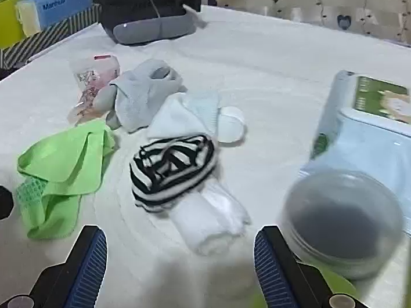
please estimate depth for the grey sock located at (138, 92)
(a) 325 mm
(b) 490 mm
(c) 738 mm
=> a
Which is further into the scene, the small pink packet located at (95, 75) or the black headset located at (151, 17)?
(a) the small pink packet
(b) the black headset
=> b
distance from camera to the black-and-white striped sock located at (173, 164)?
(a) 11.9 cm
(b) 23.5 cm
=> b
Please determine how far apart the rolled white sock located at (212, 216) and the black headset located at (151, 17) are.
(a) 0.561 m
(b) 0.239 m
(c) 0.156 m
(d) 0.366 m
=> d
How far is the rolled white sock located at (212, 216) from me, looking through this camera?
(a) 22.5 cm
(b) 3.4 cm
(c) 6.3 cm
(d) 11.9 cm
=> a
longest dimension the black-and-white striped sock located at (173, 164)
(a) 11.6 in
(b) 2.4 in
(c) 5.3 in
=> b
